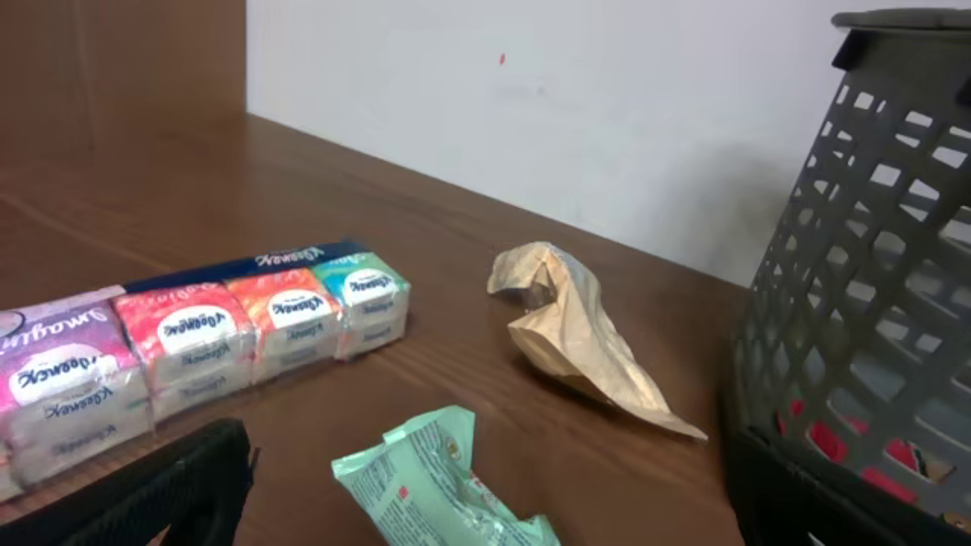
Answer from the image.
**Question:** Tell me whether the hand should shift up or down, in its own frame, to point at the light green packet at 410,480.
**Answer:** Move the gripper down.

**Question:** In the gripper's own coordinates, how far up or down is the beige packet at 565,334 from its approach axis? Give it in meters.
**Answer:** You'd move 0.116 meters down.

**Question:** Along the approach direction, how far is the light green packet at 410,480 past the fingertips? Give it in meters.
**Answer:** 0.097 meters or so.

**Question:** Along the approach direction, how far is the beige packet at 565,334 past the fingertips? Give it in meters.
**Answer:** 0.219 meters or so.

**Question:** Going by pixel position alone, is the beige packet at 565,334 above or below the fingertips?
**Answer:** The beige packet at 565,334 appears above the fingertips in the image.

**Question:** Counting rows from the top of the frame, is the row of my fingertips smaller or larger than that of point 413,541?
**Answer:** The row number is smaller for the fingertips.

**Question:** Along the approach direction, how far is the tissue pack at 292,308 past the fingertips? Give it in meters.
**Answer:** 0.184 meters or so.

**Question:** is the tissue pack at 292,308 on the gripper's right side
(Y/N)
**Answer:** N

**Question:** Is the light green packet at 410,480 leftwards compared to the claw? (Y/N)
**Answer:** Y

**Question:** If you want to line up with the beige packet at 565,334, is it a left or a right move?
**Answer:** That's right.

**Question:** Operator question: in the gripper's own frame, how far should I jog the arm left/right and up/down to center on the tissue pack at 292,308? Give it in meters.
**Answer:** You'd move 0.117 meters left and 0.076 meters down.

